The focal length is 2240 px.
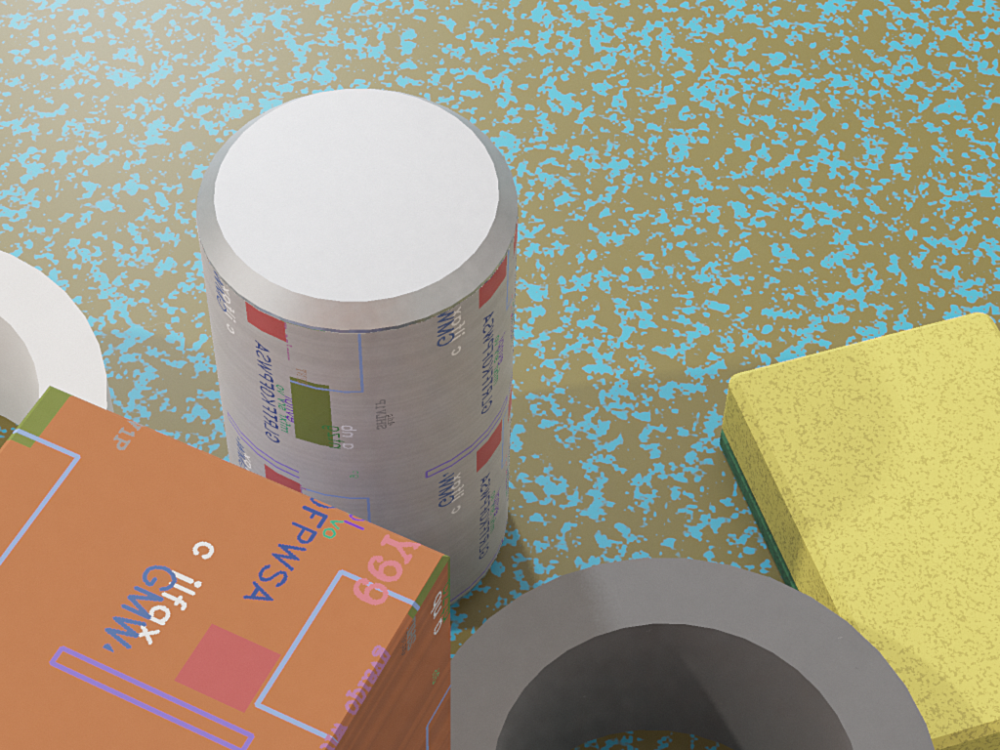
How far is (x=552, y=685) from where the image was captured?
19.09 inches

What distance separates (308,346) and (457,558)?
9.3 cm

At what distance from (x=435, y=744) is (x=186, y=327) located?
0.959 feet

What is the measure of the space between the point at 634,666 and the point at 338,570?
22.4 centimetres

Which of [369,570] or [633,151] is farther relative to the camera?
[633,151]

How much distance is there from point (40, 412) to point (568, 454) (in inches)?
11.16

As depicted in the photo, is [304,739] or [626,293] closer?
[304,739]

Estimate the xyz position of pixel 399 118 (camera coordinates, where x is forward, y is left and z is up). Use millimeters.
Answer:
(469, 21, 54)

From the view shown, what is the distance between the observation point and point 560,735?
0.51m

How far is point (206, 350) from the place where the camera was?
1.921 feet

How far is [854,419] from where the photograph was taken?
0.54 metres

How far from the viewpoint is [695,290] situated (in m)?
0.60

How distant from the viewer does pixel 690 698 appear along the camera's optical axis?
507 mm

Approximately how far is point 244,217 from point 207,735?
0.20 metres

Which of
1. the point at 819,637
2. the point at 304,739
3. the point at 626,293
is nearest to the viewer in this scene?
the point at 304,739

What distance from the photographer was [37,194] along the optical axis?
2.025 feet

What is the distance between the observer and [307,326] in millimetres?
441

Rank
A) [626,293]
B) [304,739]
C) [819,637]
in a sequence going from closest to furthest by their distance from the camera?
[304,739] → [819,637] → [626,293]

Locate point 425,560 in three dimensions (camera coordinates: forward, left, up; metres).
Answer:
(0.282, 0.009, -0.023)

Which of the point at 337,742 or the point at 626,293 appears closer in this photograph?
the point at 337,742

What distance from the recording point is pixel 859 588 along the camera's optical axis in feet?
1.68

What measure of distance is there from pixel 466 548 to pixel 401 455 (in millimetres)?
51

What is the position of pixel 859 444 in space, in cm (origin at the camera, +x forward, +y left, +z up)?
(53.7, -8.6, -1.7)
